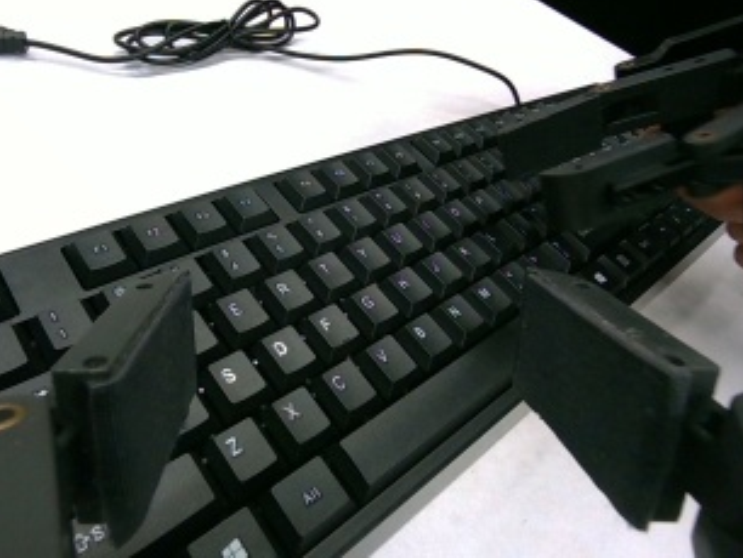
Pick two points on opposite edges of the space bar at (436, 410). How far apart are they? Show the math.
Physical span ≈ 1.7 cm
Opposite edges: (418, 386), (452, 430)
Span in the image = √((452 - 418)² + (430 - 386)²) = 56 px
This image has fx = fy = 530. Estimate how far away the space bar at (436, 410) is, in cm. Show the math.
Distance = focal length × physical span / span in the image = 530 × 1.7 / 56 = 16.1 cm
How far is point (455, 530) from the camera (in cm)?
15.9
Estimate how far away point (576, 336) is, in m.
0.081
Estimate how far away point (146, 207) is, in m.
0.218
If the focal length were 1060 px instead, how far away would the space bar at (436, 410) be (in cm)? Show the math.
Distance = focal length × physical span / span in the image = 1060 × 1.7 / 56 = 32.2 cm
